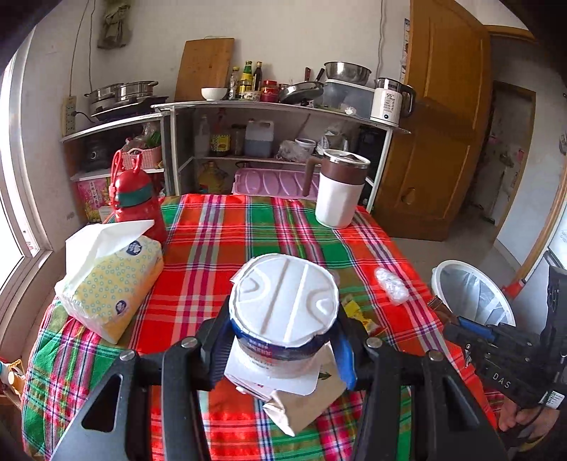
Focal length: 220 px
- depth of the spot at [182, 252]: 306 millimeters
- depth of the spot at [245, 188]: 959 millimeters
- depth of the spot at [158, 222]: 293 millimeters
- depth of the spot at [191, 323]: 215 millimeters
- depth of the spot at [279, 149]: 1171 millimeters
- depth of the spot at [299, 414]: 125 millimeters
